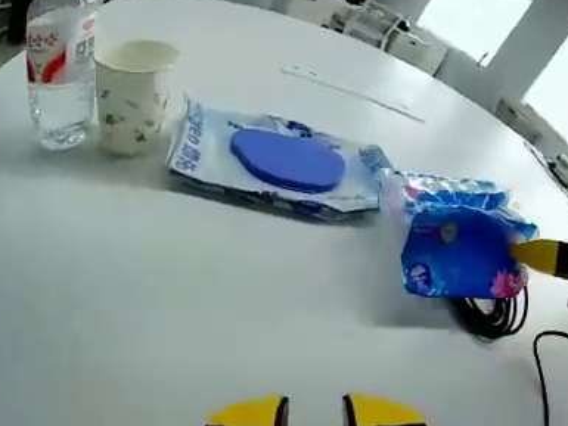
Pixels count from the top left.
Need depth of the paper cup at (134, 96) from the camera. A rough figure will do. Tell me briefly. The paper cup at (134, 96) has a depth from the camera of 19 cm.
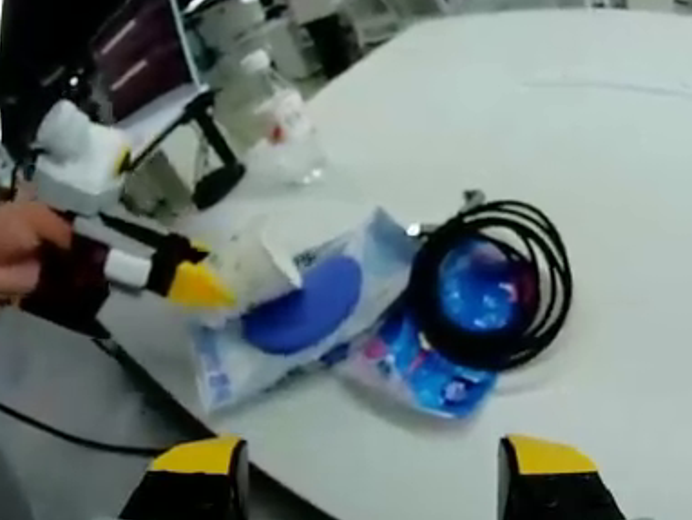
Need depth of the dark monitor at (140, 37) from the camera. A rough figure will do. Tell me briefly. The dark monitor at (140, 37) has a depth from the camera of 53 cm.
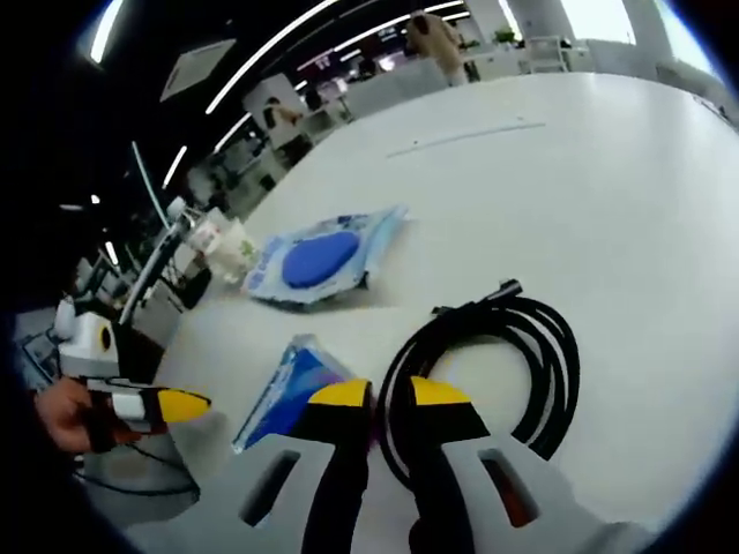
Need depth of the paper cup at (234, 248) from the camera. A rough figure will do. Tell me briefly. The paper cup at (234, 248) has a depth from the camera of 29 cm.
